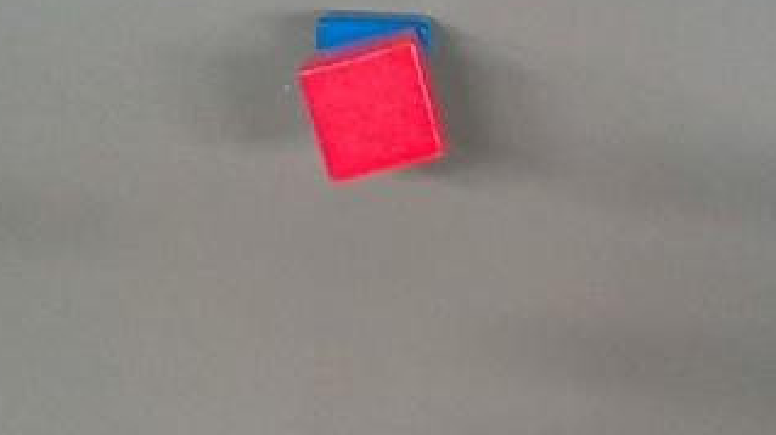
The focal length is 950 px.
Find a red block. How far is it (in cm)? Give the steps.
Position in the image: (368, 86)
Edges: (355, 45), (386, 167)
Size in the image = √((386 − 355)² + (167 − 45)²) = 126 px
Physical size ≈ 5.2 cm
Distance from the camera = focal length × physical size ÷ size in the image = 950 × 5.2 ÷ 126 = 39.2 cm
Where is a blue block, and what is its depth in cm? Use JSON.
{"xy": [336, 25], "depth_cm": 42.1}
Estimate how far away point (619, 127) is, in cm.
48.1
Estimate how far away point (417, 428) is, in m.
0.545
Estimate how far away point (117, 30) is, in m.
0.466
